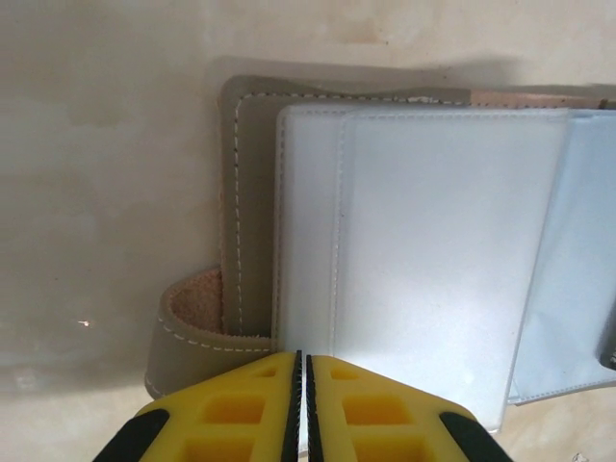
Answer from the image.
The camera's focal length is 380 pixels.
Need depth of the stitched strap at (183, 332) from the camera. [cm] Just the number.
8.0
the depth at the surface at (386, 204) in cm? Just the number.
8.6
Can you tell if the surface at (329, 400) is closer to the camera than the surface at (502, 177)?
Yes
As seen in the photo, which lies farther from the camera: the surface at (208, 322) or the surface at (22, 93)?
surface at (208, 322)
Estimate the distance from the camera to the surface at (416, 147). [cm] Just the number.
8.3
